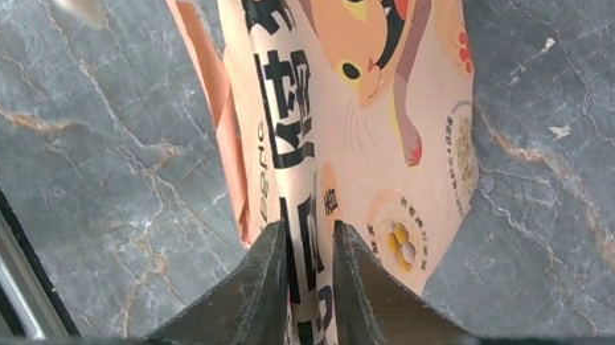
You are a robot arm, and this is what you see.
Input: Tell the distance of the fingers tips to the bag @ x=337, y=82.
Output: The bag @ x=337, y=82 is 48 millimetres away.
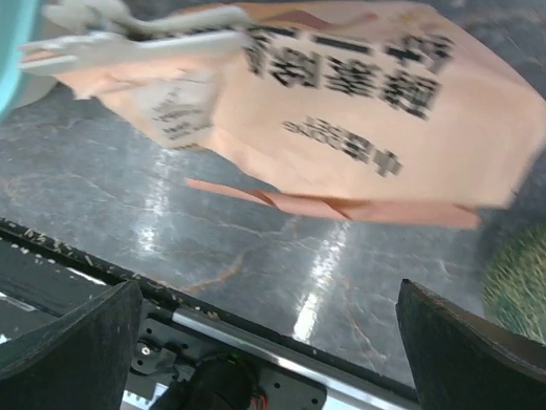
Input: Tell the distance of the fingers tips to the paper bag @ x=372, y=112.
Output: The paper bag @ x=372, y=112 is 119 millimetres away.
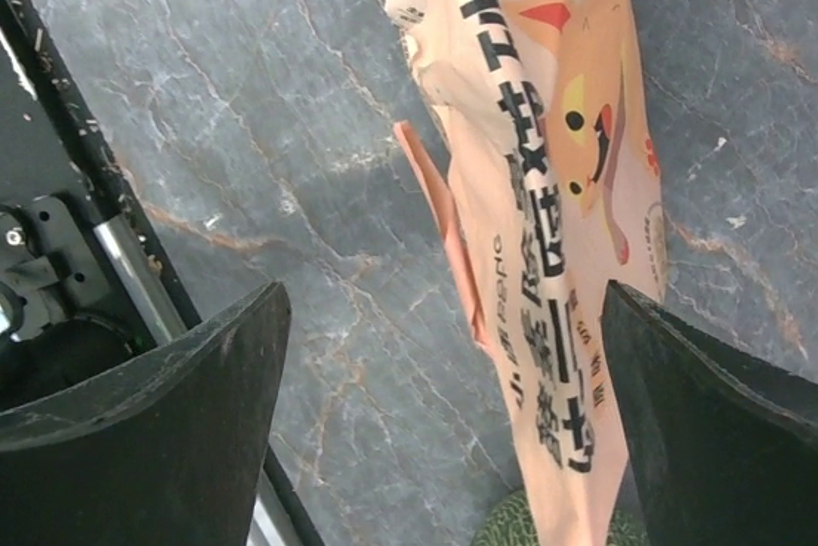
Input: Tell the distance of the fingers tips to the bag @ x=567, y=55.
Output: The bag @ x=567, y=55 is 112 millimetres away.
